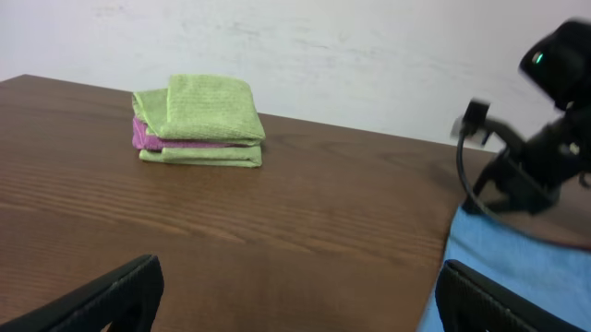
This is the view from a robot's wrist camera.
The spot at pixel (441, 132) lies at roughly 654 millimeters from the camera.
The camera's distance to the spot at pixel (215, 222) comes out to 340 millimeters.
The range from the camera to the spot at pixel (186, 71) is 614 millimeters.
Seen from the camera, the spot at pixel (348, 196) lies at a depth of 422 millimeters.
